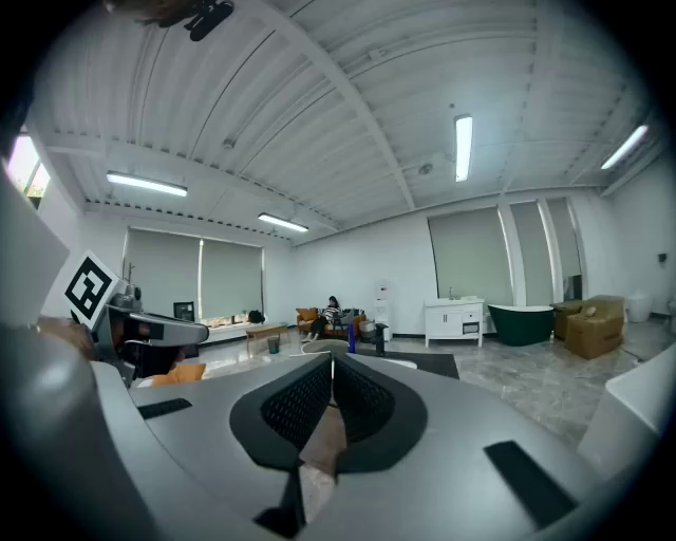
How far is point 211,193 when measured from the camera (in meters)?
2.107

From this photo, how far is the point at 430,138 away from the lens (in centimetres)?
140.3

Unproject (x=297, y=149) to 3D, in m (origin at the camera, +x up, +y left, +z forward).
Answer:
(1.519, 0.443, 1.605)

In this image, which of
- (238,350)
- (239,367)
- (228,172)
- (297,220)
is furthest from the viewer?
(297,220)

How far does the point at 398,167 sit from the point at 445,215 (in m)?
1.726

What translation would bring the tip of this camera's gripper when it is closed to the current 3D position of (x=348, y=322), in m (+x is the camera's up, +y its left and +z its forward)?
(-0.803, -0.257, 2.709)

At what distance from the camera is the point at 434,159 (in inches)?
57.20

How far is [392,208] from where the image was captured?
10.385 feet

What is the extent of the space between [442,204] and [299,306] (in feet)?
15.039

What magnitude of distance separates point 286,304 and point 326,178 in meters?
3.680

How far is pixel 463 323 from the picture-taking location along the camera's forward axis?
213.4 cm

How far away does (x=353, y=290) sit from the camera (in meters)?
3.850

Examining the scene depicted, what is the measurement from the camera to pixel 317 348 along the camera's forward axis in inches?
80.25

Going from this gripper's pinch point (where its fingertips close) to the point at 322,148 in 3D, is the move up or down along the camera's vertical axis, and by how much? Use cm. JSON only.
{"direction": "up", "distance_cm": 159.2}

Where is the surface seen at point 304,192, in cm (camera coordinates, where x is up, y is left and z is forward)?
(142.8, 50.8, 254.9)

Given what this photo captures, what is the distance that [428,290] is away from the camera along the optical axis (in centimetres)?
290.1

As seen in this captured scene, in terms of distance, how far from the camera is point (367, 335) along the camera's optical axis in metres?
3.030

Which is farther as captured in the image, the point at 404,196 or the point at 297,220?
the point at 297,220

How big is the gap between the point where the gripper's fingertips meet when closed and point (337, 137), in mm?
2124

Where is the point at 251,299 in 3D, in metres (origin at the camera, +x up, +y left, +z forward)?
(-0.641, 2.196, 3.969)

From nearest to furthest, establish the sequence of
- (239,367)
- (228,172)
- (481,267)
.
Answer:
(228,172)
(239,367)
(481,267)

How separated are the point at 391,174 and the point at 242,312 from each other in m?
4.391

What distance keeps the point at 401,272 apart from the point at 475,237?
1667 mm

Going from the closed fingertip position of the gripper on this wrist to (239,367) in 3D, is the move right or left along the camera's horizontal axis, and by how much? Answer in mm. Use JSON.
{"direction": "left", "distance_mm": 1450}

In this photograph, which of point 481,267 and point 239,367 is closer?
point 239,367

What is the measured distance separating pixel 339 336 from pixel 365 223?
261.6 centimetres
